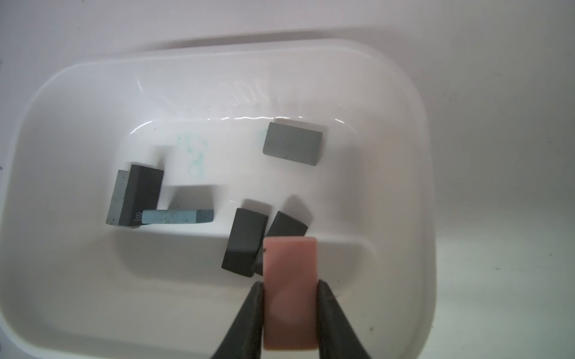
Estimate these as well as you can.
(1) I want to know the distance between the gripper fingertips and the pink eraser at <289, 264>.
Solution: 17 mm
